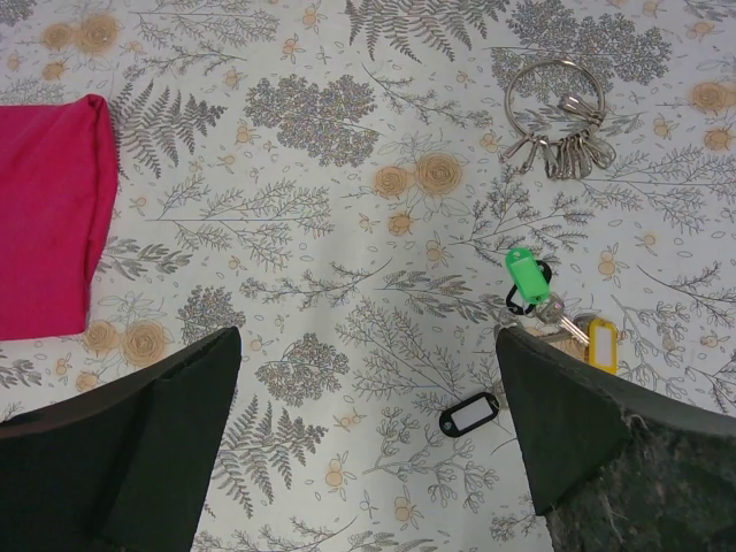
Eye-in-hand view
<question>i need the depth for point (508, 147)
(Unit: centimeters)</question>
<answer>38.3 cm, roughly.</answer>
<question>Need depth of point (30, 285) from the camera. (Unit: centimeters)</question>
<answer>37.9 cm.</answer>
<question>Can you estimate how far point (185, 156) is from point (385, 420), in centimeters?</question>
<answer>About 29.0 cm, straight-line.</answer>
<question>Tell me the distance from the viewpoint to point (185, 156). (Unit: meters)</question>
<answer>Somewhere near 0.406 m.</answer>
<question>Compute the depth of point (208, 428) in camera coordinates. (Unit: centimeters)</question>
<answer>Depth: 12.0 cm.</answer>
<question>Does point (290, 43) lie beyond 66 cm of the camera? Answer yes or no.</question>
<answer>no</answer>
